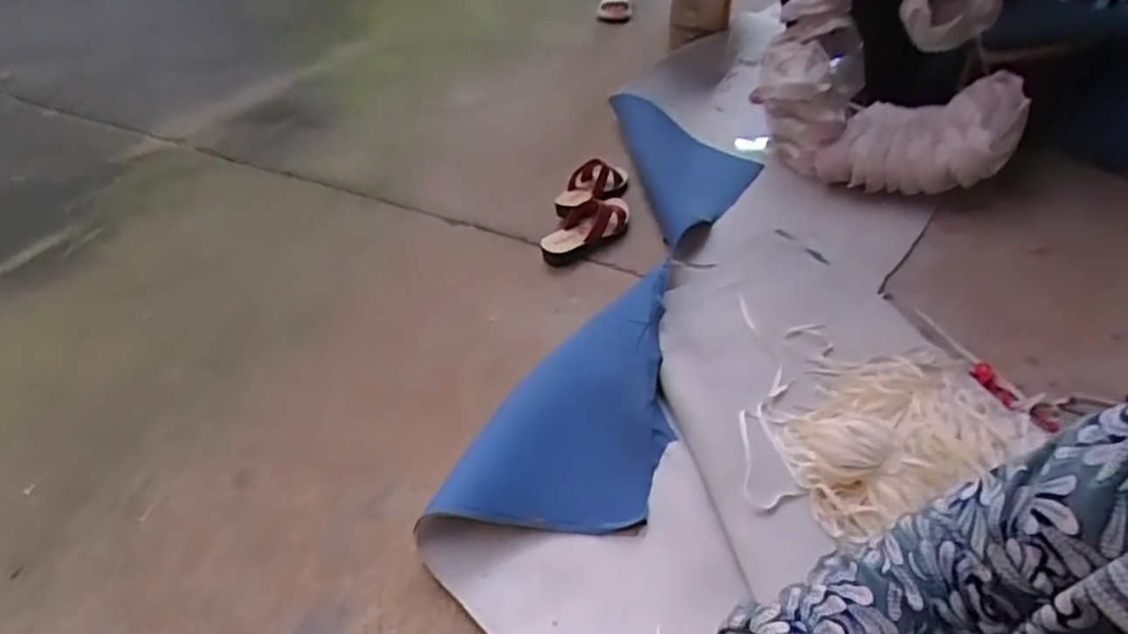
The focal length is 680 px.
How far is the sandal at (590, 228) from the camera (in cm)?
134.9
